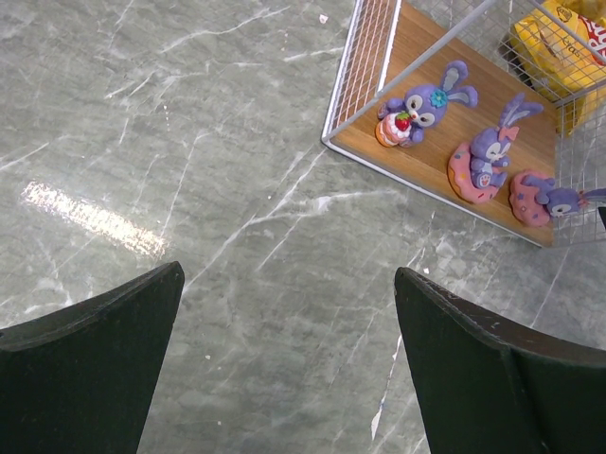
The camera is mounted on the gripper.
**Question:** Using depth, how far is the spot at pixel (61, 279) from the cupcake at (389, 131)? Tell me briefly.
**Answer:** Roughly 26.7 centimetres in a straight line.

**Question:** Depth to the cupcake at (389, 131), please. Tell me briefly.
**Answer:** 31.6 centimetres, roughly.

**Question:** What's the camera's distance to the spot at pixel (291, 441)? Tell me briefly.
**Answer:** Roughly 26.7 centimetres from the viewpoint.

**Question:** What's the range from the camera to the spot at pixel (27, 264)? Answer in a sentence.
**Answer:** The spot at pixel (27, 264) sits about 22.0 centimetres away.

